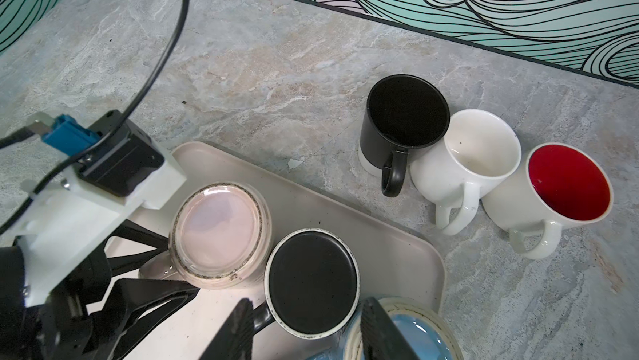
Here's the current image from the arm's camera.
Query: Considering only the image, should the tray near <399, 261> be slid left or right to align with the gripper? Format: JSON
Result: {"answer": "left"}
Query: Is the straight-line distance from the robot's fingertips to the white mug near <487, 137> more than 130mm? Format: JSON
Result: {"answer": true}
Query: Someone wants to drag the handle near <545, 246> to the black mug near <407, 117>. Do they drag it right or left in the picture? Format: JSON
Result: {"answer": "left"}
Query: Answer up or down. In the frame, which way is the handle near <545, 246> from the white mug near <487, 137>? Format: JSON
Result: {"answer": "down"}
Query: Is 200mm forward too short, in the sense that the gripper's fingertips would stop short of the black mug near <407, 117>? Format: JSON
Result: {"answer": true}
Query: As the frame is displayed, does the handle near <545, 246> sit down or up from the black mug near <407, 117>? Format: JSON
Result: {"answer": "down"}
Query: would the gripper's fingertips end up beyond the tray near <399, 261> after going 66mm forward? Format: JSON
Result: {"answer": false}
